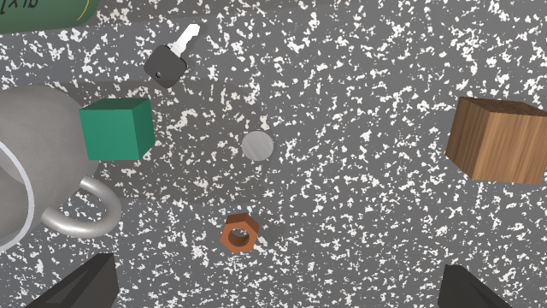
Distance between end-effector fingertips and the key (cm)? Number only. 18.9
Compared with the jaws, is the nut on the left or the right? left
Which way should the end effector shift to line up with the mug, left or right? left
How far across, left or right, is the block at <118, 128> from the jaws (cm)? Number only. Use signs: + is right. -10.2
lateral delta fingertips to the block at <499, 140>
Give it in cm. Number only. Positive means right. +12.9
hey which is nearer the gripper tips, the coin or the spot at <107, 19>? coin
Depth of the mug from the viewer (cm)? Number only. 21.8
